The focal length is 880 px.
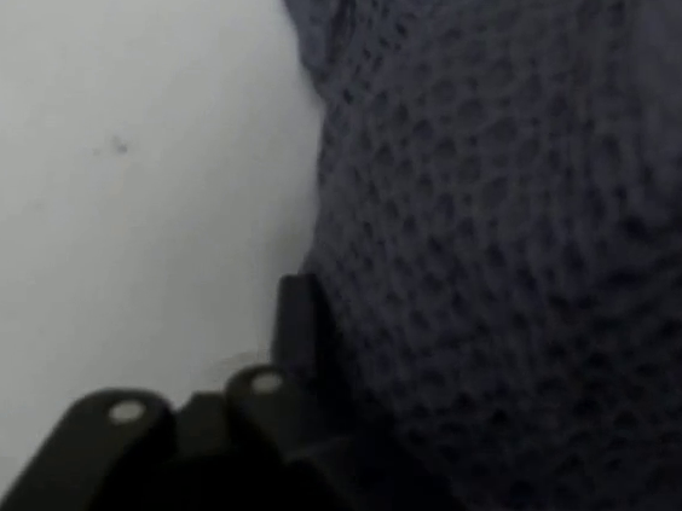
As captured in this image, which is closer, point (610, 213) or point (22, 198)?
point (610, 213)

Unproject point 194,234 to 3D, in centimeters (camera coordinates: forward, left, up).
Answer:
(17.6, 2.9, 0.4)

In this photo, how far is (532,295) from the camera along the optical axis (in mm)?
105

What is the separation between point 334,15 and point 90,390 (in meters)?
0.096

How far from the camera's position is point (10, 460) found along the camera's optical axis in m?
0.197

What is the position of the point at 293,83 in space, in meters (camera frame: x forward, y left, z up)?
(0.165, 0.009, 0.032)

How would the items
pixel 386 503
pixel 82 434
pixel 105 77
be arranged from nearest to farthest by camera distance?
1. pixel 386 503
2. pixel 82 434
3. pixel 105 77

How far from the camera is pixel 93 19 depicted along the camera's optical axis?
0.160 m

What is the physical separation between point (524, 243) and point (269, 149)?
0.077 m

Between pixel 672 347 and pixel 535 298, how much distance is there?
0.016 m

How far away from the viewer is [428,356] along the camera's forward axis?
0.118 m

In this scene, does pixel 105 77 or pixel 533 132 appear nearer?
pixel 533 132

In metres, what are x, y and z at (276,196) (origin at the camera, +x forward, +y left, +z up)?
(0.174, 0.013, 0.012)

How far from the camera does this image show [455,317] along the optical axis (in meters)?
0.114

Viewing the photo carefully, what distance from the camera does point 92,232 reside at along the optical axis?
0.176 metres

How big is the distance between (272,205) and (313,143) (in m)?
0.015

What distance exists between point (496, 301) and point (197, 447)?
0.042 meters

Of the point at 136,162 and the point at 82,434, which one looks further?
the point at 136,162

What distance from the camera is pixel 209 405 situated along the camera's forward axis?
12.1 cm

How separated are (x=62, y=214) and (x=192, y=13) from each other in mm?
48

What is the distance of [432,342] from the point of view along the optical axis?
11.7 centimetres

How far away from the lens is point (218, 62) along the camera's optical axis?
163mm

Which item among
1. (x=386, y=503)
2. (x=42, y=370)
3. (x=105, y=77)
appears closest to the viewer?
(x=386, y=503)
